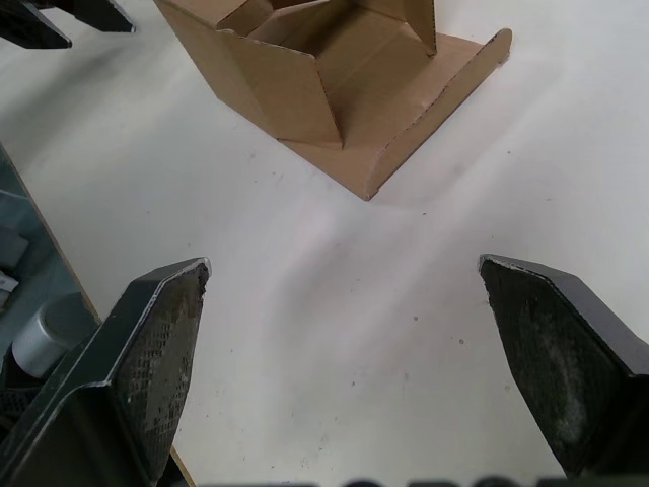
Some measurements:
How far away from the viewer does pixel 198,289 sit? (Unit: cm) It's 9.6 cm away.
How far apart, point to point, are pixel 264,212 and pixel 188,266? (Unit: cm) It comes to 9.5 cm.
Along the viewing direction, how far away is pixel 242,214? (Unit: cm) Its depth is about 19.1 cm.
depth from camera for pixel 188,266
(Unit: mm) Around 95 mm.
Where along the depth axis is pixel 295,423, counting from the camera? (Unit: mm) It's about 142 mm away.
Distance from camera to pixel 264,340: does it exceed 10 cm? Yes
